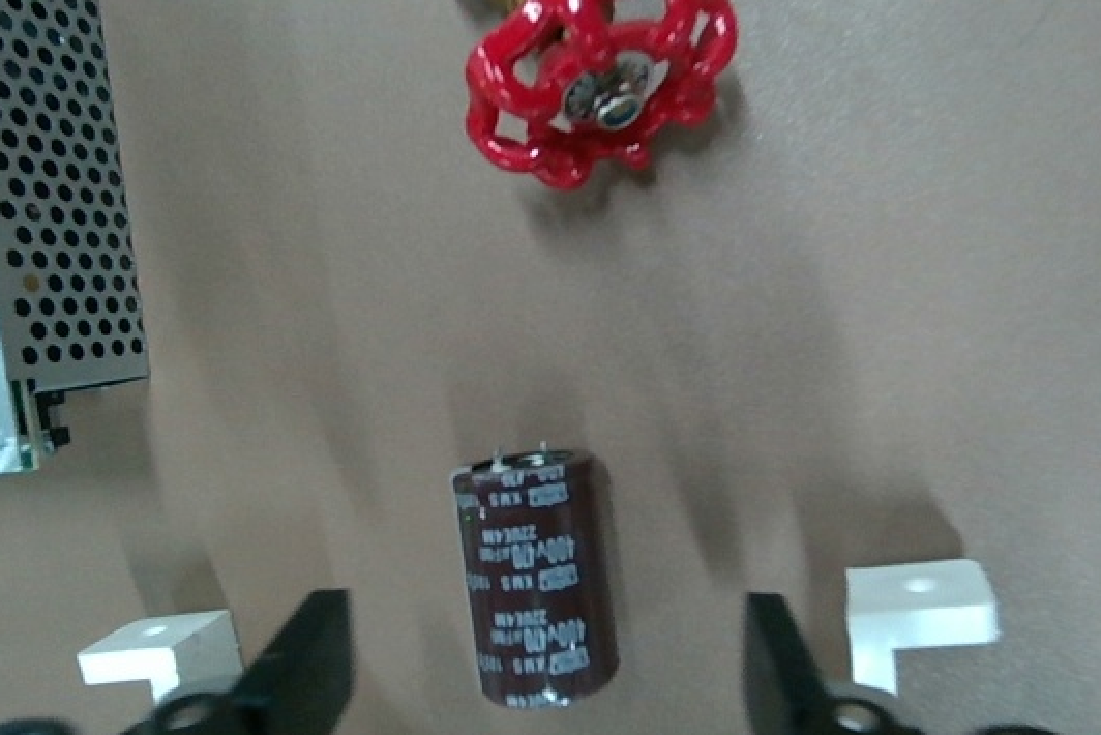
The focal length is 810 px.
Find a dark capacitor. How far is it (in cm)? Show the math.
Pixel: (530, 574)
Edge pixels: (468, 588), (607, 569)
Span in pixels = √((607 − 468)² + (588 − 569)²) = 140 px
Real span ≈ 2.8 cm
Distance from the camera = focal length × real span ÷ span in pixels = 810 × 2.8 ÷ 140 = 16.2 cm
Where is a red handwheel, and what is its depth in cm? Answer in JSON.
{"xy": [603, 65], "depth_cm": 12.7}
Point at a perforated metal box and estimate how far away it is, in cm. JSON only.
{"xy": [34, 232], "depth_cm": 17.7}
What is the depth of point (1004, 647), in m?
0.160
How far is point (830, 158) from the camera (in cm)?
16.1
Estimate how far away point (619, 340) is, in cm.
17.4
